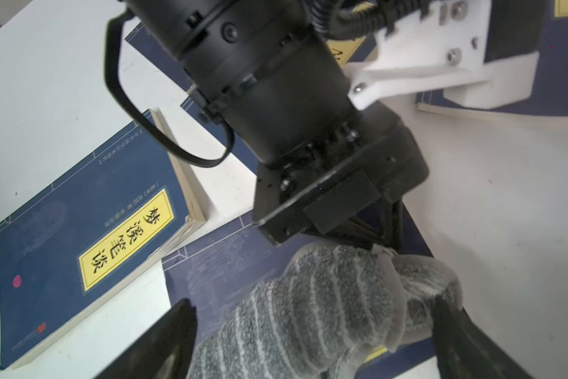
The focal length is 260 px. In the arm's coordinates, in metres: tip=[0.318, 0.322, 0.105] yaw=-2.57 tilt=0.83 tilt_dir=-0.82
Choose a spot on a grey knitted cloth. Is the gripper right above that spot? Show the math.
Grey knitted cloth: pixel (348, 301)
Where the gripper would land: (314, 306)
Gap right in the image ≈ 0.015 m
Gap up in the image ≈ 0.002 m
Image right, in the arm's axes = (cos(yaw), sin(yaw)) = (cos(-2.57), sin(-2.57)) = (-0.841, -0.541)
Image up, in the arm's axes = (-sin(yaw), cos(yaw)) = (0.541, -0.841)
Move = gap right × image right + gap up × image up = 0.015 × (-0.841, -0.541) + 0.002 × (0.541, -0.841) = (-0.012, -0.010) m
New position = tip + move = (0.318, 0.322) + (-0.012, -0.010) = (0.306, 0.312) m
Length of the move = √((-0.012)² + (-0.010)²) = 0.016 m
Lined up (within 0.02 m)? 0.016 < 0.02, so yes
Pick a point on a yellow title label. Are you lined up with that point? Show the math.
Yellow title label: pixel (140, 227)
Where the gripper would land: (314, 306)
Gap right in the image ≈ -0.162 m
Gap up in the image ≈ 0.044 m
Image right, in the arm's axes = (cos(yaw), sin(yaw)) = (cos(-2.57), sin(-2.57)) = (-0.841, -0.541)
Image up, in the arm's axes = (-sin(yaw), cos(yaw)) = (0.541, -0.841)
Move = gap right × image right + gap up × image up = -0.162 × (-0.841, -0.541) + 0.044 × (0.541, -0.841) = (0.160, 0.051) m
New position = tip + move = (0.318, 0.322) + (0.160, 0.051) = (0.478, 0.373) m
Length of the move = √(0.160² + 0.051²) = 0.168 m
Lined up (within 0.02 m)? 0.168 ≥ 0.02, so no
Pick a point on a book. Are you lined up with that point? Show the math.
Book: pixel (104, 222)
Where the gripper would land: (314, 306)
Gap right in the image ≈ -0.205 m
Gap up in the image ≈ 0.050 m
Image right, in the arm's axes = (cos(yaw), sin(yaw)) = (cos(-2.57), sin(-2.57)) = (-0.841, -0.541)
Image up, in the arm's axes = (-sin(yaw), cos(yaw)) = (0.541, -0.841)
Move = gap right × image right + gap up × image up = -0.205 × (-0.841, -0.541) + 0.050 × (0.541, -0.841) = (0.199, 0.069) m
New position = tip + move = (0.318, 0.322) + (0.199, 0.069) = (0.517, 0.391) m
Length of the move = √(0.199² + 0.069²) = 0.211 m
Lined up (within 0.02 m)? 0.211 ≥ 0.02, so no
